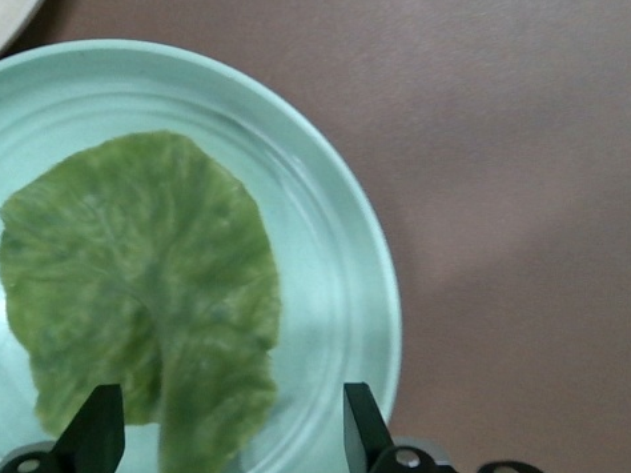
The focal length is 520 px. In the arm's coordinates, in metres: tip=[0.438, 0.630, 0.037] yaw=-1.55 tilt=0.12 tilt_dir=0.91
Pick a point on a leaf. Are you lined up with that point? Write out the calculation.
Leaf: pixel (137, 264)
Where the gripper would land: (236, 390)
Gap right in the picture ≈ -0.032 m
Gap up in the picture ≈ 0.043 m
Picture right, in the arm's axes = (cos(yaw), sin(yaw)) = (cos(-1.55), sin(-1.55)) = (0.021, -1.000)
Picture up, in the arm's axes = (-sin(yaw), cos(yaw)) = (1.000, 0.021)
Move = gap right × picture right + gap up × picture up = -0.032 × (0.021, -1.000) + 0.043 × (1.000, 0.021) = (0.042, 0.033) m
Goal = tip + move = (0.438, 0.630) + (0.042, 0.033) = (0.480, 0.663) m
Length of the move = √(0.042² + 0.033²) = 0.053 m
Lined up (within 0.02 m)? 0.053 ≥ 0.02, so no
